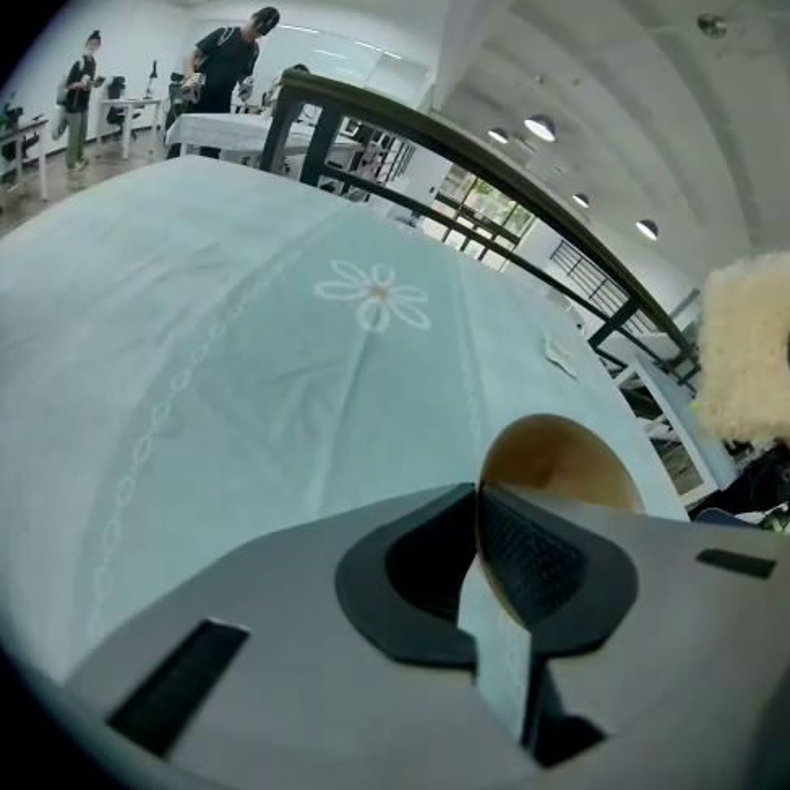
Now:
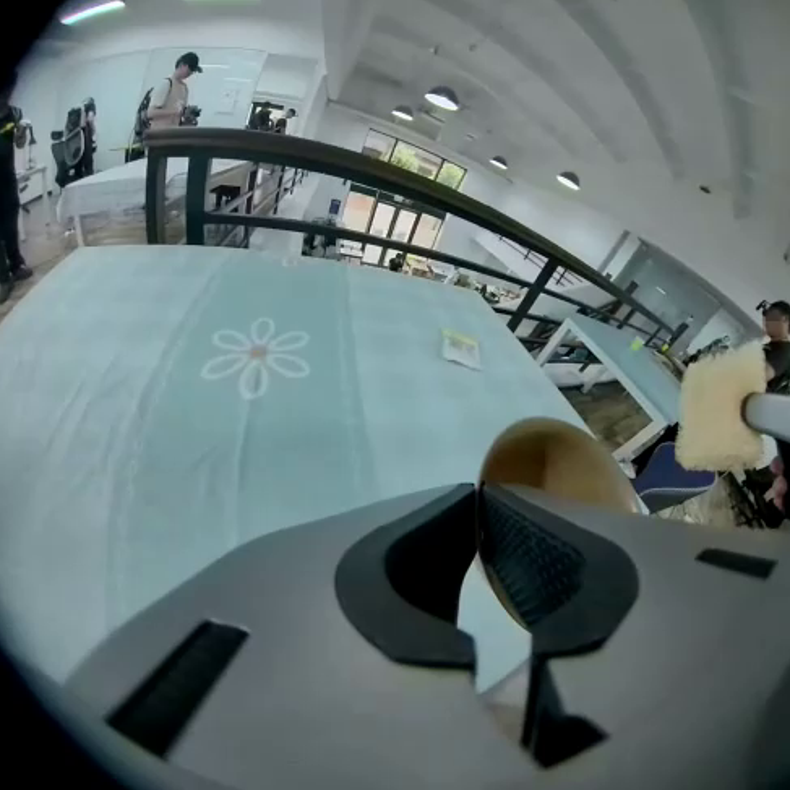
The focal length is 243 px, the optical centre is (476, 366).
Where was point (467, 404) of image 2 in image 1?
[569, 407]
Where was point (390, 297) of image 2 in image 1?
[495, 290]
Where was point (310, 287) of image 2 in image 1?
[426, 257]
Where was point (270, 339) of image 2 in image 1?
[390, 285]
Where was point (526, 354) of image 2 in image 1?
[610, 379]
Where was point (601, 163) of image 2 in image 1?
[681, 216]
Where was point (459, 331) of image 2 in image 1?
[556, 339]
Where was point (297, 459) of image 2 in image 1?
[414, 406]
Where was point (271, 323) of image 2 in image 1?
[392, 272]
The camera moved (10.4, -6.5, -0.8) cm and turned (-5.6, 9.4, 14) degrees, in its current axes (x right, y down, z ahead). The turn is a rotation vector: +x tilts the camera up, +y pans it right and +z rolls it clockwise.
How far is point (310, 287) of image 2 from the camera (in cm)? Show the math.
In image 1: (426, 257)
Lens distortion: too large to triangulate
Estimated depth: about 41.9 cm
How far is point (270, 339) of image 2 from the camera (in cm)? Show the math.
In image 1: (390, 285)
Lens distortion: too large to triangulate
Estimated depth: about 29.2 cm
